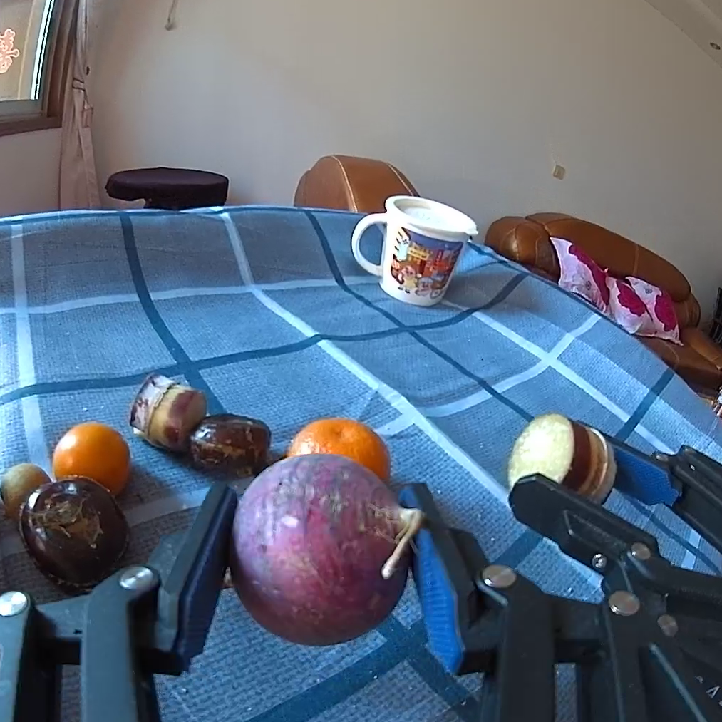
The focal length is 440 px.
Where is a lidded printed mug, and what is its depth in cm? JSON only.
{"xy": [420, 259], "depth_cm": 42.1}
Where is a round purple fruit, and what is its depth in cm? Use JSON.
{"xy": [316, 548], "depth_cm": 8.8}
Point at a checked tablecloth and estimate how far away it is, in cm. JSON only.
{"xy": [259, 323], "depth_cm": 34.6}
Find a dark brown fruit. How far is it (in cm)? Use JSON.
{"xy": [74, 530], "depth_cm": 13.4}
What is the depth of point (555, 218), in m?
2.326
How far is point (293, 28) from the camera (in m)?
1.789
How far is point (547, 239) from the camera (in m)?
2.204
